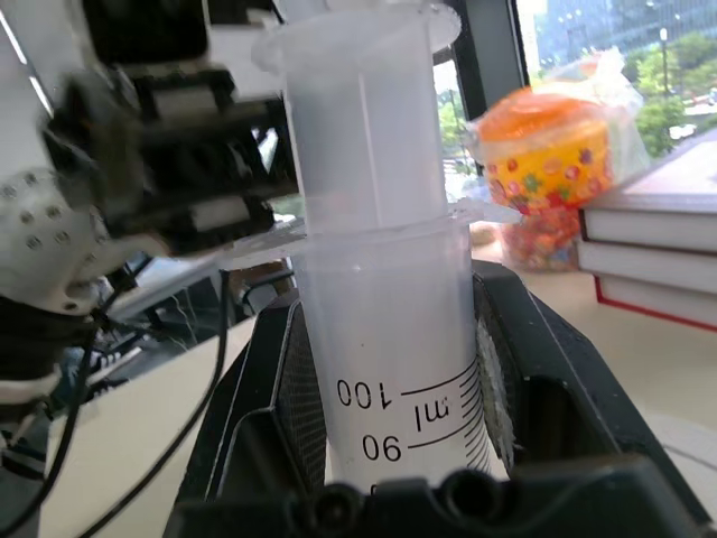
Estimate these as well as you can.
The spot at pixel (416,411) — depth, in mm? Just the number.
79

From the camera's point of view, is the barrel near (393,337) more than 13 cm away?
no

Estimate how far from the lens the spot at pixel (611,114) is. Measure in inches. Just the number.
18.5

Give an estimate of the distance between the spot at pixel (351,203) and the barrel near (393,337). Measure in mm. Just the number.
24

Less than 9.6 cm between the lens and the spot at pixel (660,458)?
yes

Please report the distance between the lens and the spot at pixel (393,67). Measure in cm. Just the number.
7.2

